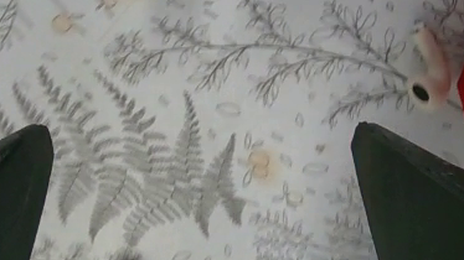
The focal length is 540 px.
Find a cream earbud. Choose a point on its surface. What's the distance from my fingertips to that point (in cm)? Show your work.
Where the fingertips would meet: at (201, 136), depth: about 14.9 cm
Cream earbud: at (428, 86), depth: about 18.7 cm
Ahead = object depth - fingertip depth = 18.7 - 14.9 = 3.8 cm
Right of the fingertips: about 7.9 cm
Down from the fingertips: about -1.3 cm
Distance = sqrt(ahead^2 + right^2 + down^2) = sqrt(3.8^2 + 7.9^2 + (-1.3)^2) = 8.9 cm
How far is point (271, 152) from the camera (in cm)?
23.5
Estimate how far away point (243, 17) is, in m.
0.214
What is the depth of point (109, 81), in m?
0.244
